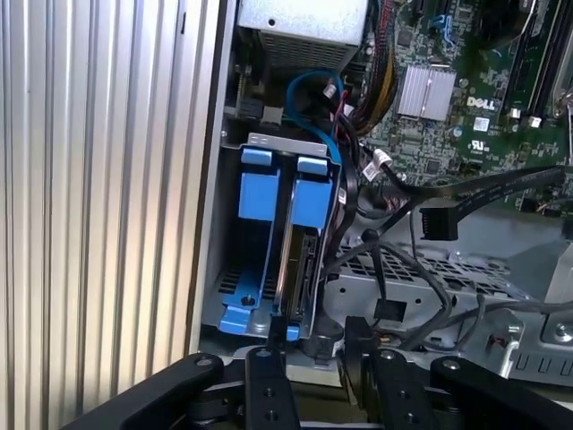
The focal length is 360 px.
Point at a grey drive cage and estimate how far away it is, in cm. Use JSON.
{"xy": [269, 141], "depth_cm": 19.4}
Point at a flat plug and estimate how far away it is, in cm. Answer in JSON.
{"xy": [437, 220], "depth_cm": 14.6}
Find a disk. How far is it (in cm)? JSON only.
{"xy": [303, 260], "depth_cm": 21.5}
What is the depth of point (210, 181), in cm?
18.6
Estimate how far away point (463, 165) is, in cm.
32.9
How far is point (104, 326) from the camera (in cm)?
38.5
